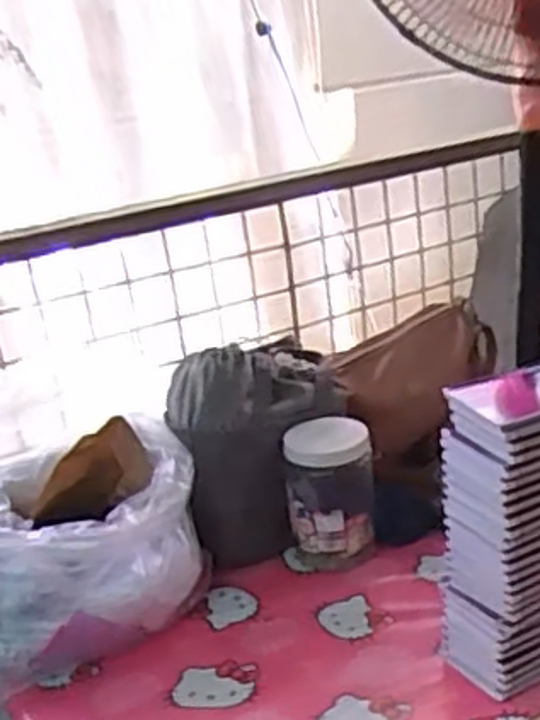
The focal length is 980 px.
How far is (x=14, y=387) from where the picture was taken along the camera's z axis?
112.9 cm

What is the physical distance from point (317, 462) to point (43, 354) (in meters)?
0.334

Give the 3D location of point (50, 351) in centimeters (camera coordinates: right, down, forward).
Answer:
(-25.0, -0.7, 114.8)

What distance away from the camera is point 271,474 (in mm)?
1109

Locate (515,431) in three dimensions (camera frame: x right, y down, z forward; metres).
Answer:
(0.200, 0.058, 0.786)

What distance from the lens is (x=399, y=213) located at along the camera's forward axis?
1375mm

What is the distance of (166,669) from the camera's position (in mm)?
951

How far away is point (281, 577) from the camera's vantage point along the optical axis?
111.1 cm

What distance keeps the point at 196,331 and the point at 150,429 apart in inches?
7.39

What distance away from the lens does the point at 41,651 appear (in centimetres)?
96.4

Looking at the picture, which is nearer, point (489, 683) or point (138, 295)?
point (489, 683)

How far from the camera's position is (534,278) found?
141.6 centimetres

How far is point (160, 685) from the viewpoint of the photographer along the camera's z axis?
36.62 inches

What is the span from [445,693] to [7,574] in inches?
17.55

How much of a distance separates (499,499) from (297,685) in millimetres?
292

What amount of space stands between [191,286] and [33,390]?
22.8 centimetres

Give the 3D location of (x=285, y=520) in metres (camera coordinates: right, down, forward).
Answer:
(0.018, 0.187, 1.128)

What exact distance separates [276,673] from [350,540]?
19.9 cm

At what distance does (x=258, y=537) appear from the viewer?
1.146 m
